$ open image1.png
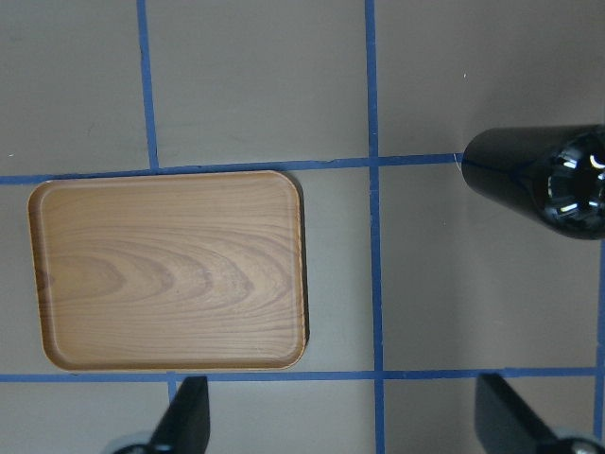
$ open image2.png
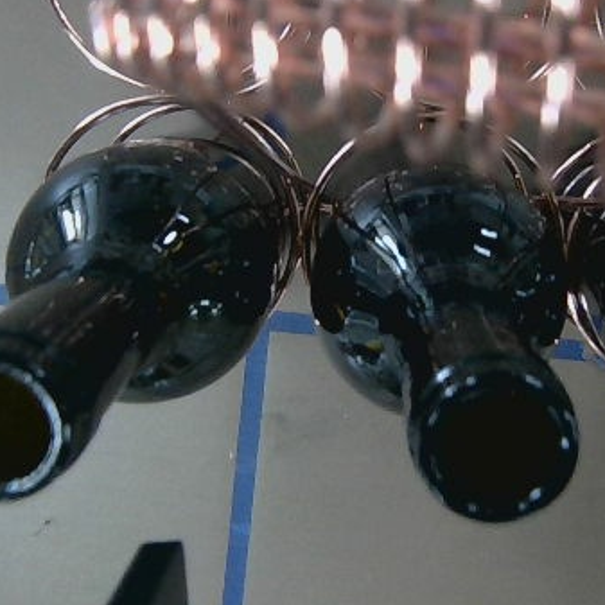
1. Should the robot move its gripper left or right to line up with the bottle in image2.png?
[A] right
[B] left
[B]
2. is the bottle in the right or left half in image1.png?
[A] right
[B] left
[A]
